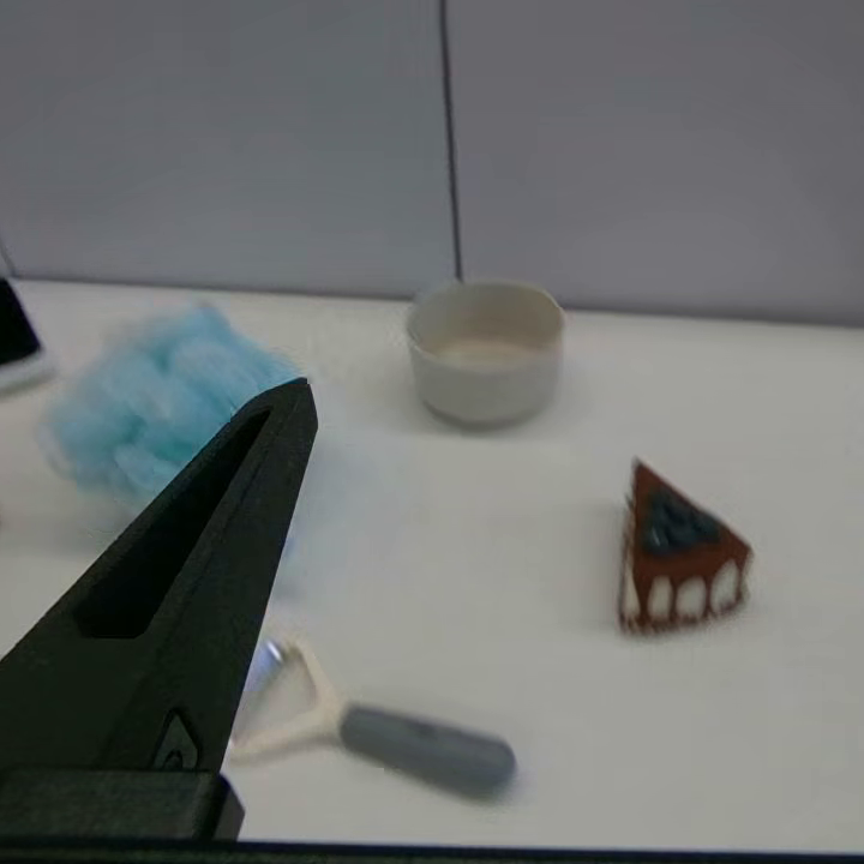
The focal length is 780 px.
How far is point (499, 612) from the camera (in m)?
0.438
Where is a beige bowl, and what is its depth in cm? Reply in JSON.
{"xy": [486, 325], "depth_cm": 59.7}
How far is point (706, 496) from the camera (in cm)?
50.8
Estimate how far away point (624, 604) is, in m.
0.420
